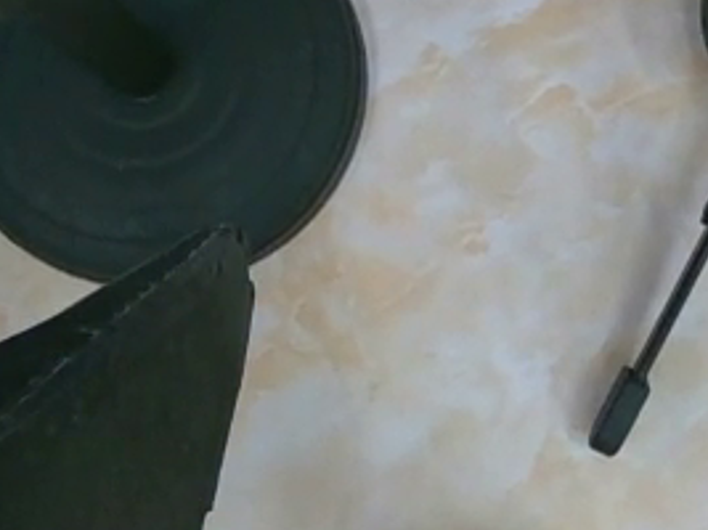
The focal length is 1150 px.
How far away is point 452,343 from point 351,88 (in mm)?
72

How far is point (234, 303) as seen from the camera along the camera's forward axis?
15.0cm

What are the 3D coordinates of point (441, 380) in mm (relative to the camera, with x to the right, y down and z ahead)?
(24, 30, 307)

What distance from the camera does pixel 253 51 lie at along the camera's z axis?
0.300 metres

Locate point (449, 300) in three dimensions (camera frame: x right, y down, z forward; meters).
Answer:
(0.026, 0.009, 0.308)

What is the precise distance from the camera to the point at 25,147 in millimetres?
302

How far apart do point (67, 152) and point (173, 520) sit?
0.616ft

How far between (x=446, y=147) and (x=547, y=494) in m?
0.095

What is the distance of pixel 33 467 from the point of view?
0.312 ft

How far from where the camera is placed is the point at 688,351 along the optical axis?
301 mm

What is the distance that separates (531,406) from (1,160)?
0.149 meters

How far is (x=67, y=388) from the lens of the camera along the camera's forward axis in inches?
3.97

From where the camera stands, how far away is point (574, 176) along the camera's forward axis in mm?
306

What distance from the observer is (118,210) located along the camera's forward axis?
30.0 cm

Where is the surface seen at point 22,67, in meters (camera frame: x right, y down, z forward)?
(-0.083, -0.051, 0.302)

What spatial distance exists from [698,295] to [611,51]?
0.071 meters

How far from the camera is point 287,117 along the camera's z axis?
299 mm

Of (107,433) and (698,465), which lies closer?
(107,433)

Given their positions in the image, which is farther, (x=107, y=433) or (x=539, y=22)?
(x=539, y=22)
